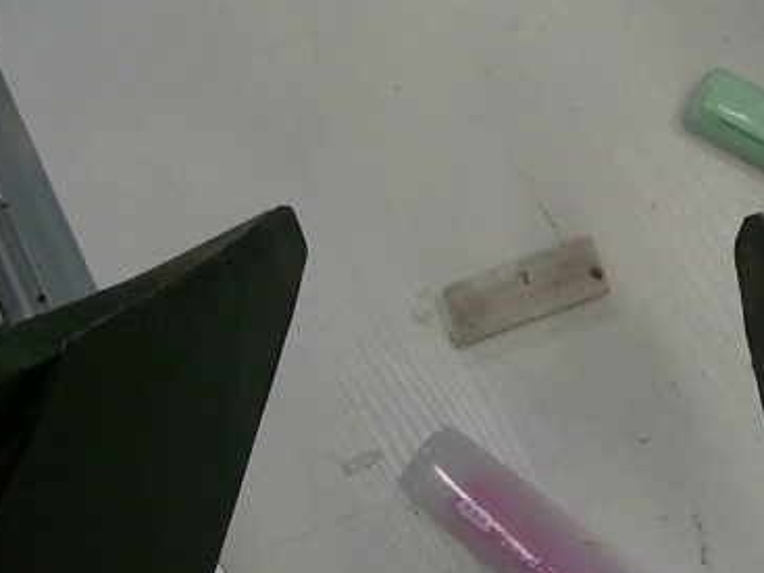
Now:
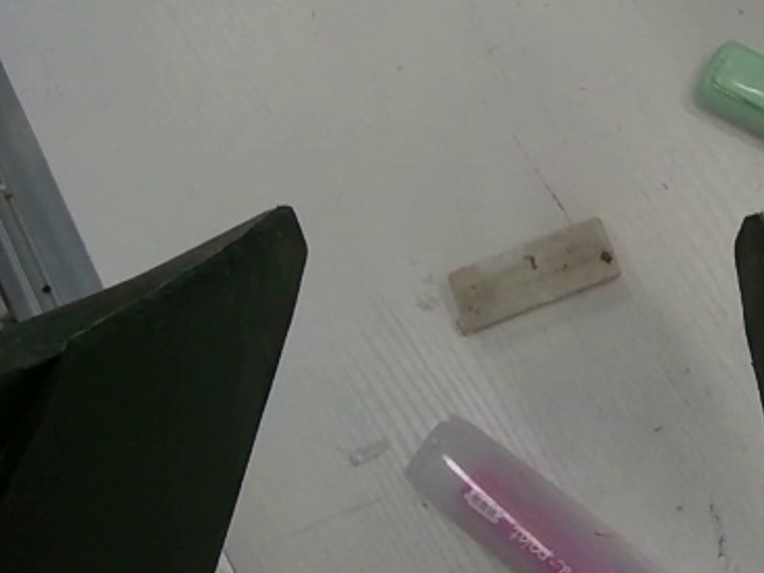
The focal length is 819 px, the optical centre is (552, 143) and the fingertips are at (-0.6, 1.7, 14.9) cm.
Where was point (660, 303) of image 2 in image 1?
[648, 319]
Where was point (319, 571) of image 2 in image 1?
out of view
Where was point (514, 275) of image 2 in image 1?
[507, 290]
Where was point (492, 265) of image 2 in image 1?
[486, 280]
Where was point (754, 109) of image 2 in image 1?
[739, 133]
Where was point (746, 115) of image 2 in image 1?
[731, 139]
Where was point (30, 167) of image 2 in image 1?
[28, 177]
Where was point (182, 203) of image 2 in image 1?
[179, 213]
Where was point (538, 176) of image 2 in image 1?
[530, 194]
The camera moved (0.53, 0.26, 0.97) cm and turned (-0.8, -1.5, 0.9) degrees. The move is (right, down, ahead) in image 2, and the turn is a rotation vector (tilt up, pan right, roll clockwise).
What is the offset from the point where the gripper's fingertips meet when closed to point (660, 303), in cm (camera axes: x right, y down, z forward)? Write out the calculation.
In image 1: (648, 319)
Lens distortion: small
Corrected for the turn = (648, 319) rotated by (0.8, 1.5, -0.9) degrees = (672, 306)
Parallax in x = 672 - 660 = 12 px
Pixels from centre = 672 - 552 = 120 px
Depth = (focal length · move right - pixels from centre · move ahead) / parallax = (819 · 0.53 - 120 · 0.97) / 12 = (434.07 - 116.4) / 12 = 317.67 / 12 = 26.5 cm
Right of the camera = (x - centre x) · depth / focal length = (660 - 552) · 26.5 / 819 = 3.5 cm
Down from the camera = (y - centre y) · depth / focal length = (303 - 143) · 26.5 / 819 = 5.2 cm
From the fingertips = (right, down, depth) - fingertips = (3.5, 5.2, 26.5) - (-0.6, 1.7, 14.9) = (4.1, 3.5, 11.6) cm
Would the fingertips close on that exact spot? no
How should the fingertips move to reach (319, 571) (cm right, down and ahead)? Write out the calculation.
In image 1: out of view, so can't triangulate
Depth ≈ 26.3 cm
Right of the camera ≈ -7.6 cm
Down from the camera ≈ 13.9 cm
From the fingertips = (right, down, depth) - fingertips = (-7.6, 13.9, 26.3) - (-0.6, 1.7, 14.9) = (-7.0, 12.2, 11.4) cm
Would the fingertips close on that exact spot? no
